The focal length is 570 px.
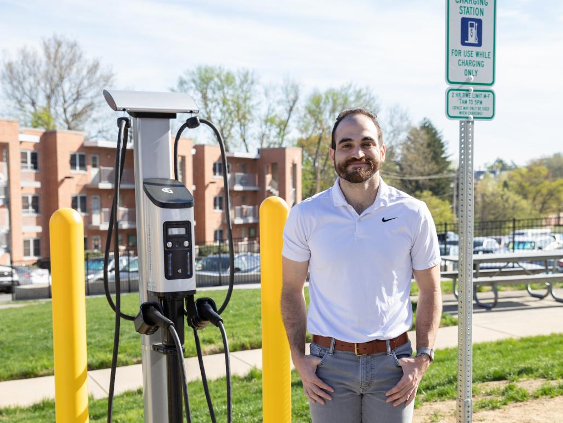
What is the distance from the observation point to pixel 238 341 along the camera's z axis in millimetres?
6938

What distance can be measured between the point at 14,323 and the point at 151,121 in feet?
26.0

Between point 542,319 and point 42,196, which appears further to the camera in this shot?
point 42,196

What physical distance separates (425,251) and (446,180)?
191 feet

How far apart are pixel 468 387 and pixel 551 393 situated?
1816mm

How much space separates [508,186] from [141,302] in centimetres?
6183

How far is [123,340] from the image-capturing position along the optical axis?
707 cm

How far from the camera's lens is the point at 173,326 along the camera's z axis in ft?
7.83

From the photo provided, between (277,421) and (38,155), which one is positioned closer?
(277,421)

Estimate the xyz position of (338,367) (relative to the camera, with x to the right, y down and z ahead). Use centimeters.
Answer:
(24, 64, 236)

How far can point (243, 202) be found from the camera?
46969 millimetres

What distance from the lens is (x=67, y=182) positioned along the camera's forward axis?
113 ft

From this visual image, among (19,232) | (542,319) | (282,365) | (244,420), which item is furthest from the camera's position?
(19,232)

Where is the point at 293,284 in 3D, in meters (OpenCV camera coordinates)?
(0.06, 0.33, 2.57)

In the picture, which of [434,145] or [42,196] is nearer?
[42,196]

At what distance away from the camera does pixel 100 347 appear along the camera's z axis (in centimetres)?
680

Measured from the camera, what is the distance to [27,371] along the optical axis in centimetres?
596

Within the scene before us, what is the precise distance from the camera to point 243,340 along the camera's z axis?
22.8 ft

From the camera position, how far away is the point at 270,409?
3264 millimetres

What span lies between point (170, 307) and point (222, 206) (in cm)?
4188

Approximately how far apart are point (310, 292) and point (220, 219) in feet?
134

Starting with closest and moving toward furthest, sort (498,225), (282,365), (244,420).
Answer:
(282,365), (244,420), (498,225)

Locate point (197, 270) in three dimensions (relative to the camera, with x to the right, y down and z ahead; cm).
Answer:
(-331, 233, 2261)
